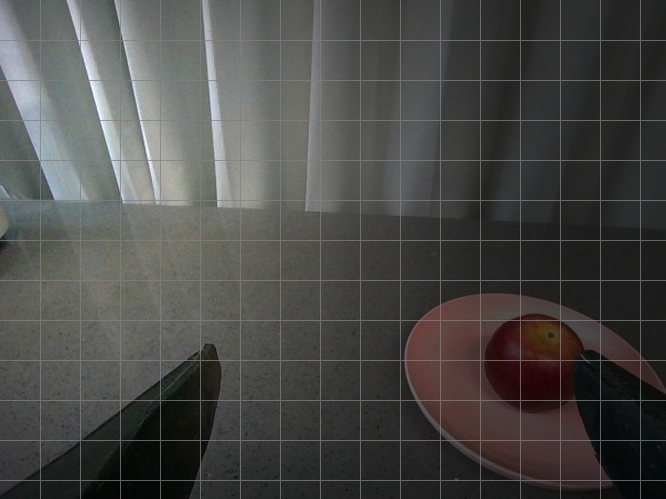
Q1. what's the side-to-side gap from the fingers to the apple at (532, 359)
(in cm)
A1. right by 13.5cm

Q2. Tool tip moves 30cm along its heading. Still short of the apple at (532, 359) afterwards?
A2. no

